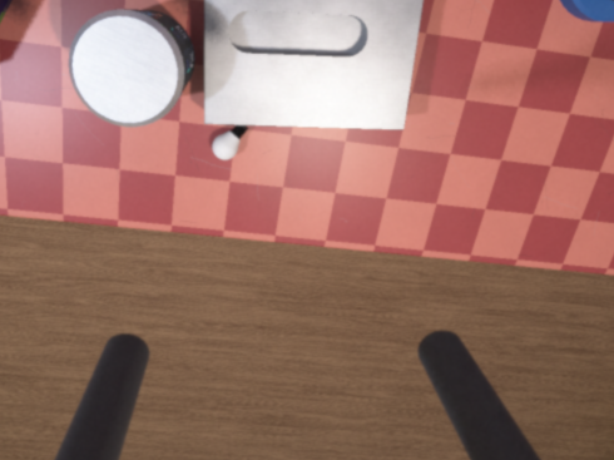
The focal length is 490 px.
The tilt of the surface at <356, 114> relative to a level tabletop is 0 degrees.
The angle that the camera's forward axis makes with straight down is 26 degrees.
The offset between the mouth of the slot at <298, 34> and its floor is 15 millimetres.
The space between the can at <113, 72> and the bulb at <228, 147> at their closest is 49 millimetres.
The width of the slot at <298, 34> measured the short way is 30 millimetres.
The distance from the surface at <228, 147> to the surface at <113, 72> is 135 millimetres.
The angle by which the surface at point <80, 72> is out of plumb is 89 degrees.
